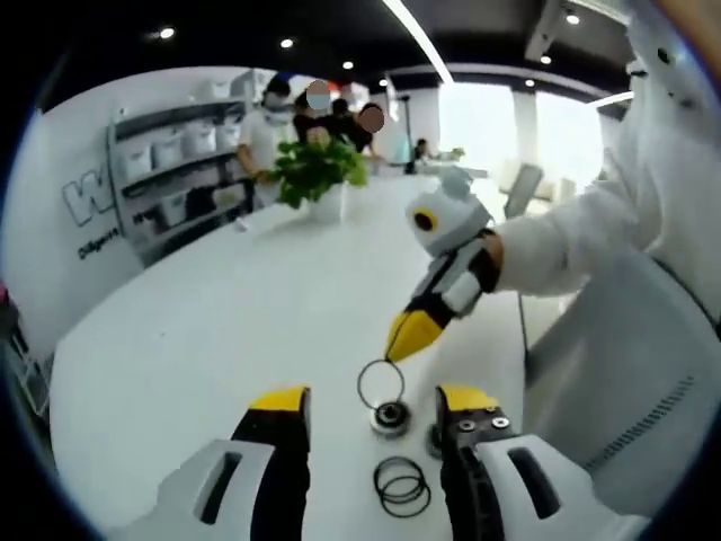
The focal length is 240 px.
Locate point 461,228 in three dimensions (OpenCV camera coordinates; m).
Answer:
(0.086, -0.043, 0.204)

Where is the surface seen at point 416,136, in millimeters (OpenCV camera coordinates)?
(1037, -2947, 4429)

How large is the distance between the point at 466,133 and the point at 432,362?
16.747 feet

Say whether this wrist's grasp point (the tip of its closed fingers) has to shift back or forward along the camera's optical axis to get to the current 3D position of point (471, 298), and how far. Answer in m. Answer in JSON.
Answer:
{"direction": "forward", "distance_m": 0.068}

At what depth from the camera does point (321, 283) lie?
1.518ft

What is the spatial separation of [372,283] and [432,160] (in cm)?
381.7

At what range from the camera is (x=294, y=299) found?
16.68 inches

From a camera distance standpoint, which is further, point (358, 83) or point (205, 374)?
point (358, 83)

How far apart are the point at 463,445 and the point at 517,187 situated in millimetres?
1194

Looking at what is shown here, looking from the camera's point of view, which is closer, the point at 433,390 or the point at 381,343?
the point at 433,390

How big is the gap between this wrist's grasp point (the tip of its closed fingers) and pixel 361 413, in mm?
141

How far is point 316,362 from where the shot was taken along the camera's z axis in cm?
29.2

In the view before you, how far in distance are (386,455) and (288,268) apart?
448 millimetres

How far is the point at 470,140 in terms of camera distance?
13.033 ft

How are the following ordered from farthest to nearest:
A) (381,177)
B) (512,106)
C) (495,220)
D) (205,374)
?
(512,106) → (381,177) → (495,220) → (205,374)

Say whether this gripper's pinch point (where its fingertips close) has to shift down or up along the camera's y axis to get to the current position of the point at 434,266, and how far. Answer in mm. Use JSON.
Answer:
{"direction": "up", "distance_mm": 68}

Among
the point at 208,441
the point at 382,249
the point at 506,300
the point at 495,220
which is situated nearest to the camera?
the point at 208,441

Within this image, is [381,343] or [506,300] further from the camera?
[506,300]

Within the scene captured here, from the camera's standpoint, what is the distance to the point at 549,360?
0.712ft

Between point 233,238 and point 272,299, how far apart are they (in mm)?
535

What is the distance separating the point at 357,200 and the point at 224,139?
1669 mm

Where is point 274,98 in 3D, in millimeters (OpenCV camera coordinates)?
(-618, -1168, 1176)

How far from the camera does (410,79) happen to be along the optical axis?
150.34 inches

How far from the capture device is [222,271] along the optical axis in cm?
56.5

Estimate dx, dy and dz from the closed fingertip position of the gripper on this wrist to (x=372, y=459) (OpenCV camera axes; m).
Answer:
(0.001, 0.115, 0.061)

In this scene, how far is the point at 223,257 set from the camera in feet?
2.12

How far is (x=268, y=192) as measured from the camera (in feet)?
4.23
